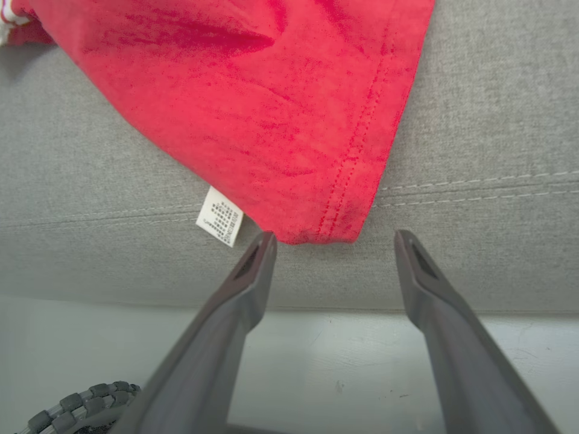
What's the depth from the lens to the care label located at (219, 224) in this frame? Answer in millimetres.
170
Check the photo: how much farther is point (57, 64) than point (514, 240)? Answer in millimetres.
104
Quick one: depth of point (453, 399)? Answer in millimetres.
60
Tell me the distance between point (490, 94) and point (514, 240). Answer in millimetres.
67
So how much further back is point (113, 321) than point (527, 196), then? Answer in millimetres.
371
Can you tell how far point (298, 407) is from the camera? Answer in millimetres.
324
